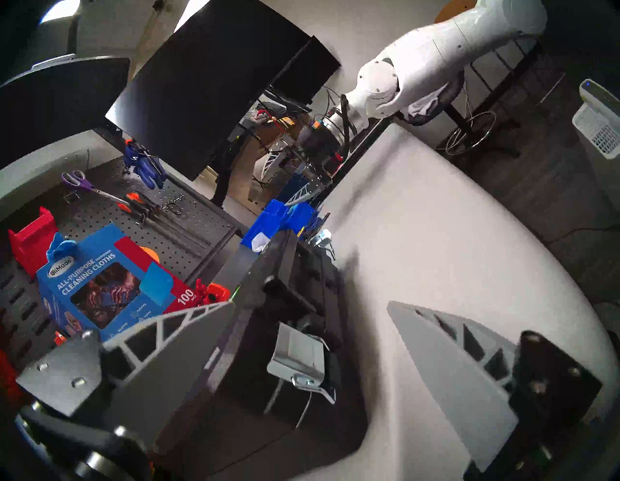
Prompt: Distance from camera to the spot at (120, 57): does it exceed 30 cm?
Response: yep

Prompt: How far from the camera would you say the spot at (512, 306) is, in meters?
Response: About 0.12 m from the camera.

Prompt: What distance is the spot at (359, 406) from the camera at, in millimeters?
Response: The spot at (359, 406) sits about 153 mm away.

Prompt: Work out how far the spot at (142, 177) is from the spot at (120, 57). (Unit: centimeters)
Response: Best guess: 45 cm.

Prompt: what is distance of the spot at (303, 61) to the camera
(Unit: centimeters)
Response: 190 cm or so.

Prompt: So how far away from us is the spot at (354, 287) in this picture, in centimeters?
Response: The camera is 29 cm from the spot at (354, 287).

